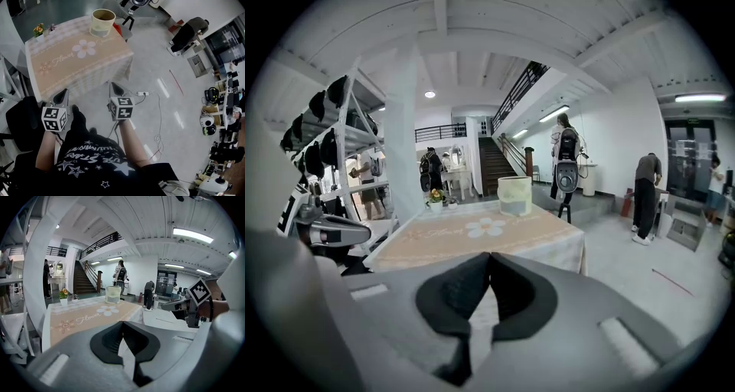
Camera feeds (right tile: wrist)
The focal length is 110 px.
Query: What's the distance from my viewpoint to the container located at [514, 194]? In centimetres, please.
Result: About 52.9 cm from the camera.
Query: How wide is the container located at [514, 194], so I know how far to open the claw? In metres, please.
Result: About 0.167 m.
